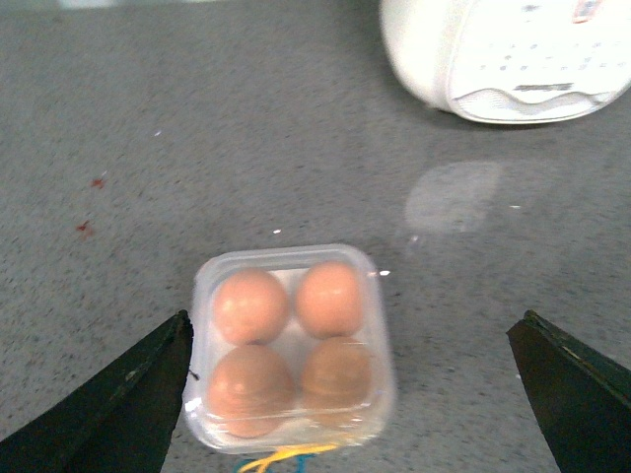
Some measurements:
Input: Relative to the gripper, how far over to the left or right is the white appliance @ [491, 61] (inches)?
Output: right: 4.8 inches
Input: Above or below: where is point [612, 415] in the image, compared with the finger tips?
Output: below
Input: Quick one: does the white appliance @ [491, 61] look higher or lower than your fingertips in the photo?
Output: higher
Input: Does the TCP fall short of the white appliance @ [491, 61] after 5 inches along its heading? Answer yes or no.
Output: yes
